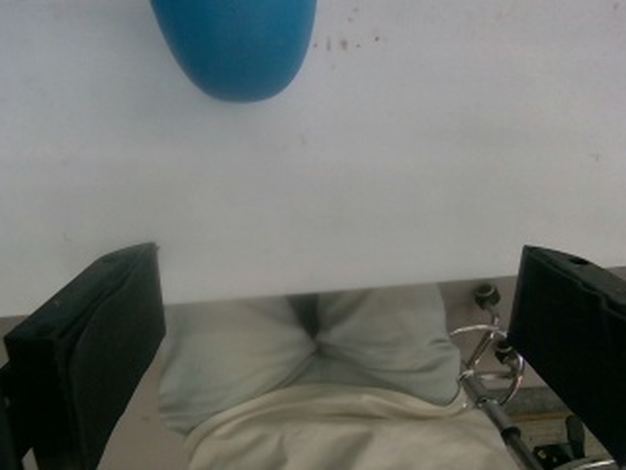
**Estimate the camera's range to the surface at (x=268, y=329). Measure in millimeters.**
~508 mm

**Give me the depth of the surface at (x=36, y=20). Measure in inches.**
~9.8 in

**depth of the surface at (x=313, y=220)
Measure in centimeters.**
~32.3 cm

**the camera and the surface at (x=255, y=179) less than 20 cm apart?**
No

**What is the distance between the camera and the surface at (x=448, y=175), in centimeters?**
~32.8 cm

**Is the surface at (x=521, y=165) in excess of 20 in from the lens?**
No

